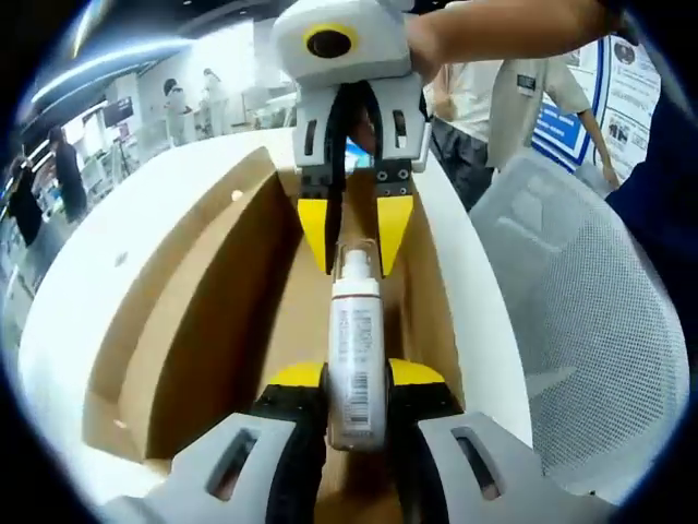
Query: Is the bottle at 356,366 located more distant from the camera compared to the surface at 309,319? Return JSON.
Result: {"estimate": false}
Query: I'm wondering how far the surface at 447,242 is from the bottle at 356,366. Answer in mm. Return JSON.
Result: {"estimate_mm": 246}
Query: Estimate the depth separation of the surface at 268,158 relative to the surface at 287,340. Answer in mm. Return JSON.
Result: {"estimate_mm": 51}
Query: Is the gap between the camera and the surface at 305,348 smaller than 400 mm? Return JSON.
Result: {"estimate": true}
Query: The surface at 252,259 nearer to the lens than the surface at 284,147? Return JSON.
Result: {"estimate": true}
